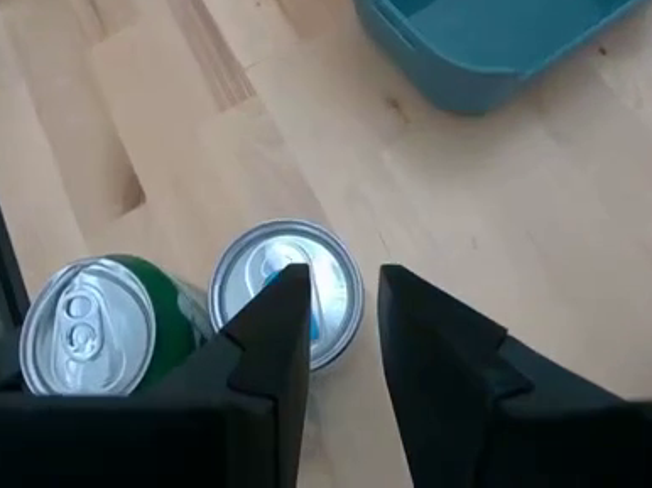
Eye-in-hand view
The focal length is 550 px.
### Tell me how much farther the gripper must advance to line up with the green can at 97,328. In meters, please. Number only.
0.070

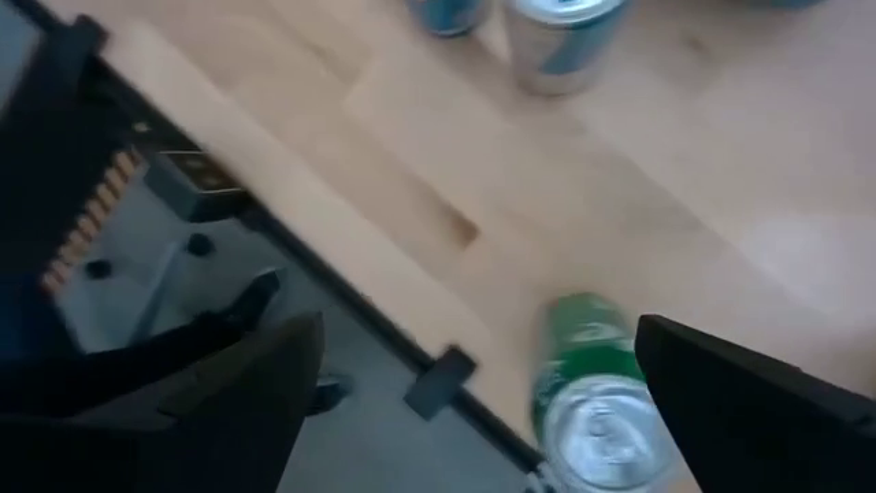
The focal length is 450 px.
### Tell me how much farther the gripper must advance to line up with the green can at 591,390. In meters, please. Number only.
0.048

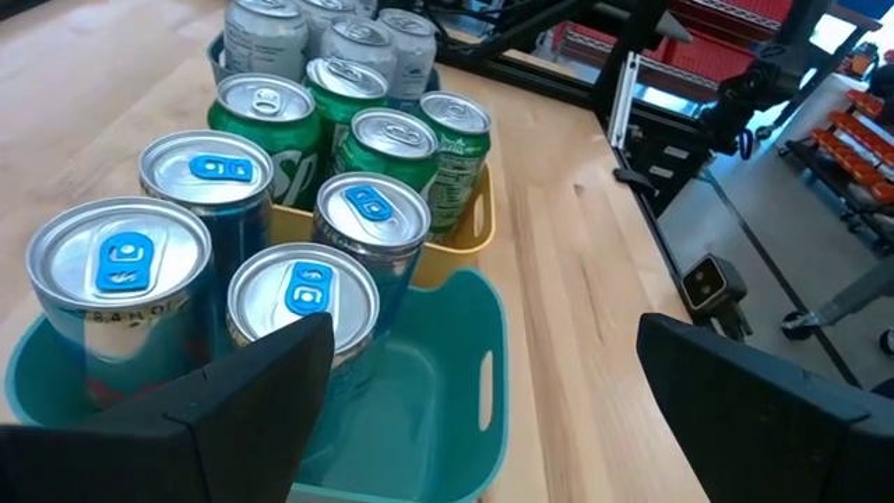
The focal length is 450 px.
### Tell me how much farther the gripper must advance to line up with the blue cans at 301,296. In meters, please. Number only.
0.054

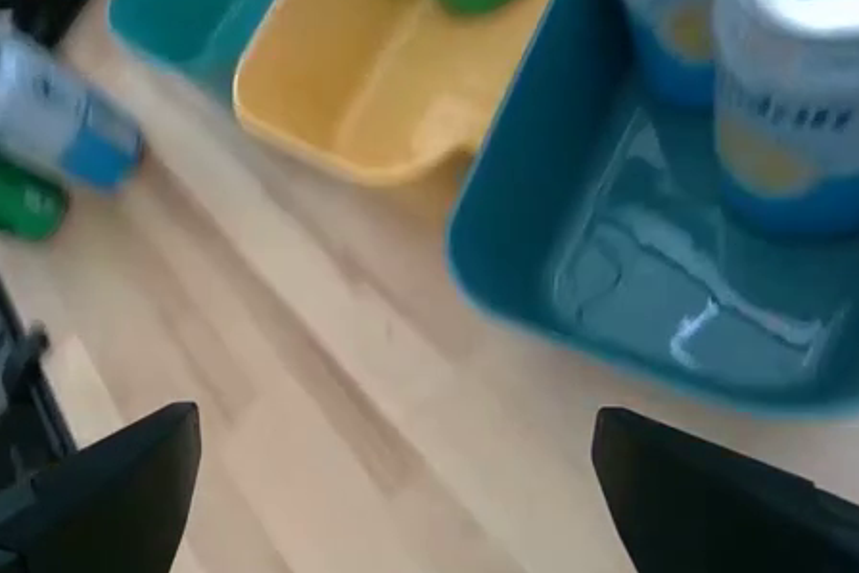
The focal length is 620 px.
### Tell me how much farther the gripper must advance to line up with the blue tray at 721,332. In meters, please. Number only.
0.133

